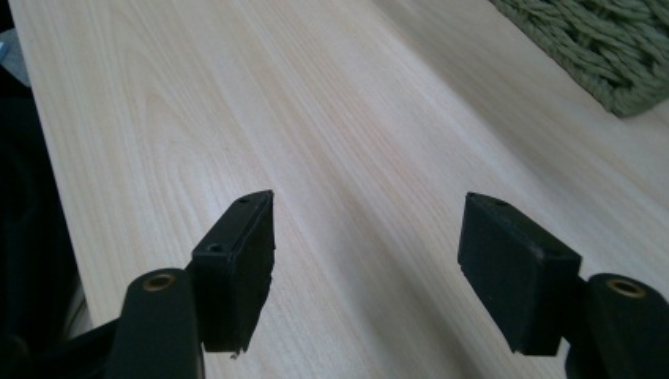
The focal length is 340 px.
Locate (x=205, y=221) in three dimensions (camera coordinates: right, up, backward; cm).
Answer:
(-6.1, -1.6, -16.3)

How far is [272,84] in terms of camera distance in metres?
0.179

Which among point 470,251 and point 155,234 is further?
point 155,234

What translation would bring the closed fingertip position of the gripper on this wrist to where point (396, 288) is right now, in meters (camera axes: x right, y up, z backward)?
(0.016, -0.033, -0.024)

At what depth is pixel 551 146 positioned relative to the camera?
0.139m

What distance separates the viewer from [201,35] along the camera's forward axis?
200mm

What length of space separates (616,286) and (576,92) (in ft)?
0.359

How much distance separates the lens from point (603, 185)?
13.1 cm

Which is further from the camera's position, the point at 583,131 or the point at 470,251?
the point at 583,131

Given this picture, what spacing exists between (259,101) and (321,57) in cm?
3.9

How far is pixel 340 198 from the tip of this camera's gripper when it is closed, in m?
0.040

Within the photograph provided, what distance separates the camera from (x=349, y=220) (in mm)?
149

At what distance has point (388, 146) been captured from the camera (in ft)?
0.507

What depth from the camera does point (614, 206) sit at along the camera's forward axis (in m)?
0.128

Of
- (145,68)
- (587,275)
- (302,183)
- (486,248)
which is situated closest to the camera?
(486,248)

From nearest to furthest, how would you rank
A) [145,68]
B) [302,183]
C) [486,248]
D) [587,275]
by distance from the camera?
[486,248] → [587,275] → [302,183] → [145,68]

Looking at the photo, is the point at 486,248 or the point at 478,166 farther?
the point at 478,166

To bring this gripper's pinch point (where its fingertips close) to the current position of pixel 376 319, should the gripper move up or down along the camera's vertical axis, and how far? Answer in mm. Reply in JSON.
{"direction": "down", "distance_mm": 45}

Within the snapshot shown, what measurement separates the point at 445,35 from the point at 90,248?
206 mm

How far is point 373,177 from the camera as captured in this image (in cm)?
15.2

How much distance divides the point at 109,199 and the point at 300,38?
13.2 centimetres

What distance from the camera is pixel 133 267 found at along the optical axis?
16.5 cm

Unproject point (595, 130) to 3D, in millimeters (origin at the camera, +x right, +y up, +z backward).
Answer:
(106, 24, -137)

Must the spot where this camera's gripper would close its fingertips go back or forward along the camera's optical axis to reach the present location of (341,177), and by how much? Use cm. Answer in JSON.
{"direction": "forward", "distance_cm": 4.3}

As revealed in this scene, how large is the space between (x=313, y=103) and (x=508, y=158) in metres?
0.092

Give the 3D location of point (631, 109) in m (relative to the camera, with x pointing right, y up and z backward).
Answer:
(0.113, 0.030, -0.129)

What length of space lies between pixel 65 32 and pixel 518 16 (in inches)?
10.82
